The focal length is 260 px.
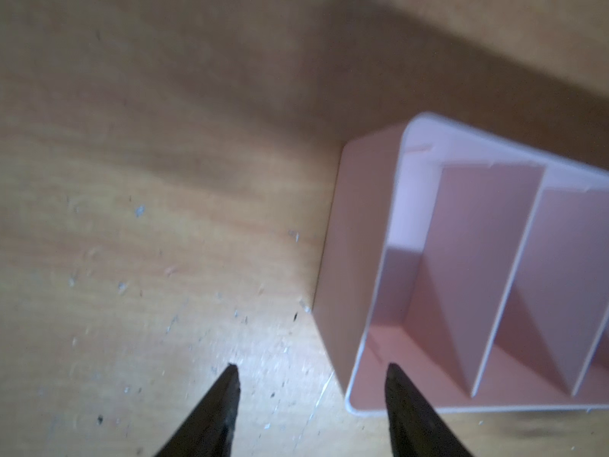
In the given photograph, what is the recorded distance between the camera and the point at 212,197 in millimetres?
146

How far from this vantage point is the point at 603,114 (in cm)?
20.4

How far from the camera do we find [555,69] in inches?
7.27

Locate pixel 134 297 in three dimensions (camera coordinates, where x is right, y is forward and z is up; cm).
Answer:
(-9.9, 14.7, -3.7)

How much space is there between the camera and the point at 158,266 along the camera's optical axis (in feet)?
0.48

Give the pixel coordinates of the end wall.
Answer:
(351, 237)

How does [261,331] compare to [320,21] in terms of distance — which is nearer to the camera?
[320,21]

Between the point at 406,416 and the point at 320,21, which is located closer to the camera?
the point at 406,416

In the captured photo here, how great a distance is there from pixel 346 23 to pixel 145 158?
0.13m

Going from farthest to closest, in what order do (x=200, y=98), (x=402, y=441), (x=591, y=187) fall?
(x=591, y=187)
(x=200, y=98)
(x=402, y=441)

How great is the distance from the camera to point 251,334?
0.17 metres

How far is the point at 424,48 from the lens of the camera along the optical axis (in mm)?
159

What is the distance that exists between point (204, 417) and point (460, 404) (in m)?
0.13

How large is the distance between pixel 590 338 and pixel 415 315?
9.7 centimetres

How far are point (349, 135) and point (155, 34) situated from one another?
0.11 meters

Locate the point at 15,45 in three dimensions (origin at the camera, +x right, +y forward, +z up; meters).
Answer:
(-0.132, 0.115, 0.078)

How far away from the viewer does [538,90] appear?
18.5 cm

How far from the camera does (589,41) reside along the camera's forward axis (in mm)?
187
